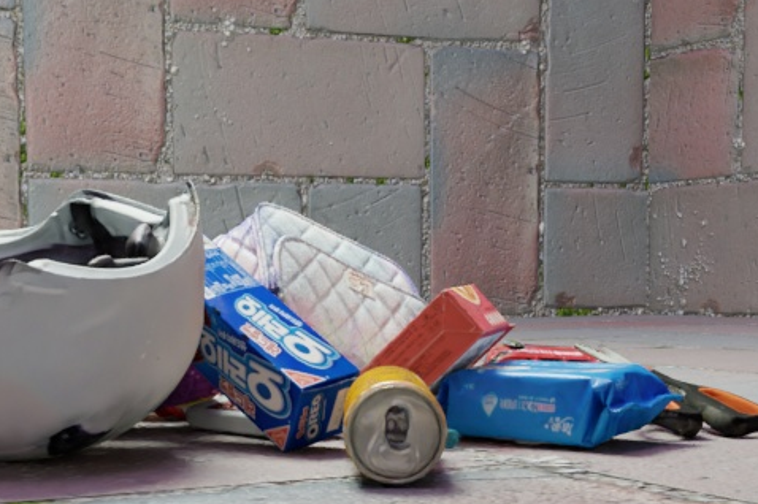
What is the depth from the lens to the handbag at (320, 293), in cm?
113.7
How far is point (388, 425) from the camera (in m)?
0.834
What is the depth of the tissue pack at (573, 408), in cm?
100.0
